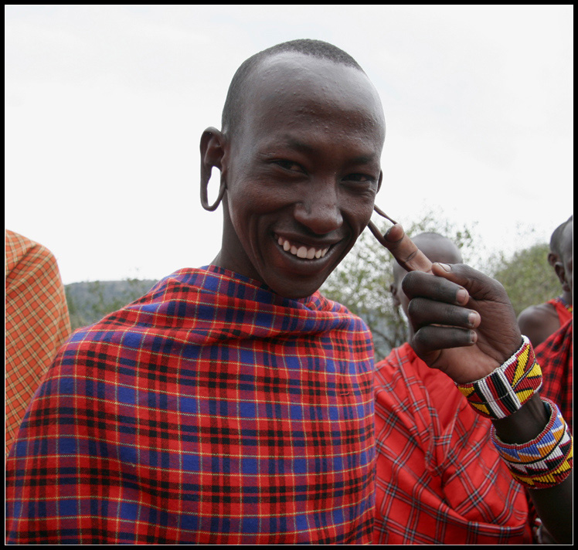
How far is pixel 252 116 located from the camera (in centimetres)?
168

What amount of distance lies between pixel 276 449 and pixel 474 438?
69.0 inches

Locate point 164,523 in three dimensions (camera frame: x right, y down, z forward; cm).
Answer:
(-38, 76, 156)

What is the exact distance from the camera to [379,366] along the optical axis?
3.58m

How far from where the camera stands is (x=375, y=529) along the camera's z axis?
108 inches

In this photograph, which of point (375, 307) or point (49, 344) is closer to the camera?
point (49, 344)

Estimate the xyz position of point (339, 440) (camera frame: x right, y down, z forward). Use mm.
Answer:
(186, 608, 1876)

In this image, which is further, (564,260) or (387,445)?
(564,260)

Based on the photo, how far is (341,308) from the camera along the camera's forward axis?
2279 millimetres

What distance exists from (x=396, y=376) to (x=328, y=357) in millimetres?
1511

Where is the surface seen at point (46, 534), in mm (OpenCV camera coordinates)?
(-728, 779, 1537)

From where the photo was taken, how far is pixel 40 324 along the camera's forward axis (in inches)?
129

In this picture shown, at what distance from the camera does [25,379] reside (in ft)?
10.3

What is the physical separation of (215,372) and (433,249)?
2475mm

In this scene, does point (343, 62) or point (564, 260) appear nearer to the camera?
point (343, 62)

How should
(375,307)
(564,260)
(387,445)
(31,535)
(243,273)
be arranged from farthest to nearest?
(375,307) > (564,260) > (387,445) > (243,273) > (31,535)

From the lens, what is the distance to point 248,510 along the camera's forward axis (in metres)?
1.61

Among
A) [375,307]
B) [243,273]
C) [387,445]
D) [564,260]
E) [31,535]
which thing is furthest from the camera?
[375,307]

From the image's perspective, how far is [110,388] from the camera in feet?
5.26

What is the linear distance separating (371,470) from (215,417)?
29.6 inches

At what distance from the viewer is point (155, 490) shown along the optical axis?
157cm

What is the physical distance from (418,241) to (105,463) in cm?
306

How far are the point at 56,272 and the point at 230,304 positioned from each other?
2.15 m
